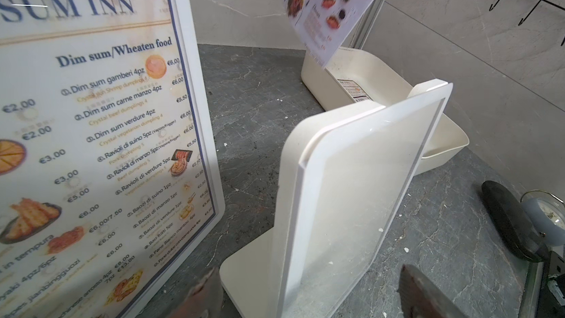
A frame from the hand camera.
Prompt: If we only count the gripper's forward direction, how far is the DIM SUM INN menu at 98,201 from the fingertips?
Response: 46 mm

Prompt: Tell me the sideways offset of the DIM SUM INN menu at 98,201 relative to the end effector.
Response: left 125 mm

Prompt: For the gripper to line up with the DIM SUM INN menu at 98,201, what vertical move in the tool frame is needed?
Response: up 3 mm

